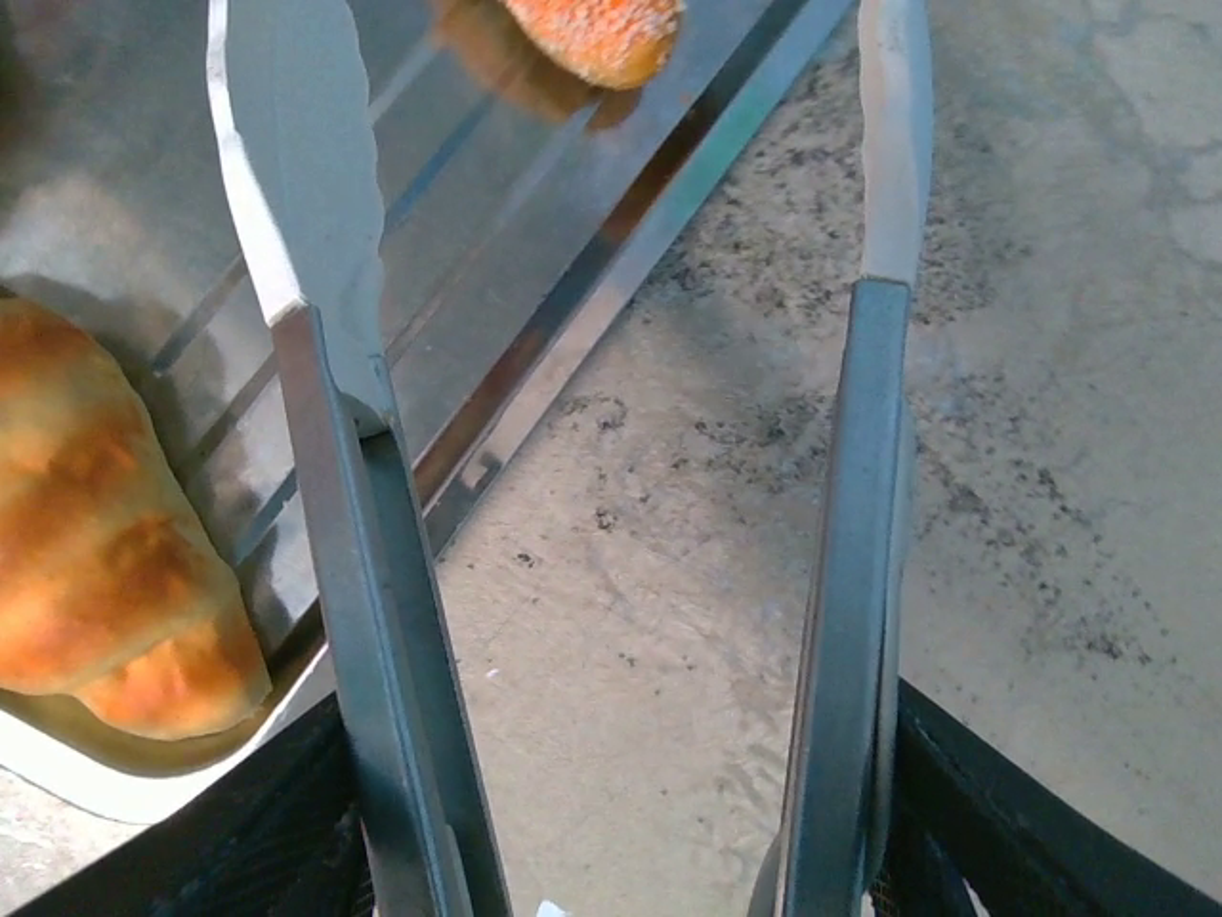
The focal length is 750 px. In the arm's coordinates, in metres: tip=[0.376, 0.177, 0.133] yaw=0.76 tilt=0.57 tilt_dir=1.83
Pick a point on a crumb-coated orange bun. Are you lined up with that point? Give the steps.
Crumb-coated orange bun: at (617, 42)
Spot straight below the gripper: (500, 574)
Gap right in the picture ≈ 0.028 m
Gap up in the picture ≈ 0.141 m
Picture right, in the arm's axes = (cos(yaw), sin(yaw)) = (cos(0.76), sin(0.76)) = (0.725, 0.689)
Picture up, in the arm's axes = (-sin(yaw), cos(yaw)) = (-0.689, 0.725)
Move = gap right * picture right + gap up * picture up = 0.028 * (0.725, 0.689) + 0.141 * (-0.689, 0.725) = (-0.077, 0.122) m
Goal = tip + move = (0.376, 0.177) + (-0.077, 0.122) = (0.299, 0.299) m
Length of the move = sqrt((-0.077)^2 + 0.122^2) = 0.144 m
Lined up (within 0.02 m)? 0.144 >= 0.02, so no
